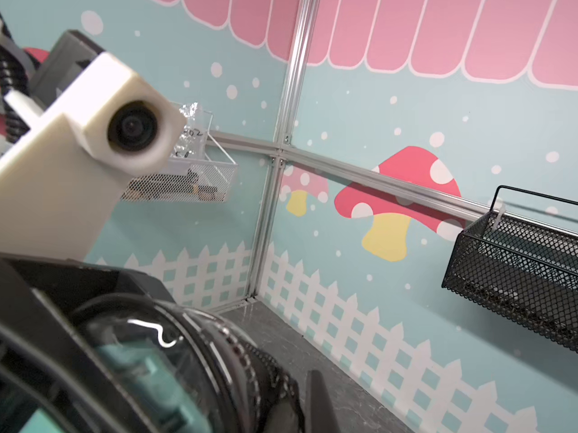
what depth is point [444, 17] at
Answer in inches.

22.8 in.

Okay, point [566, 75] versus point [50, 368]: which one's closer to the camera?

Point [50, 368].

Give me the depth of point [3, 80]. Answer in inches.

4.6 in.

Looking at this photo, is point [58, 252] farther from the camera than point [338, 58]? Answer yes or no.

No.

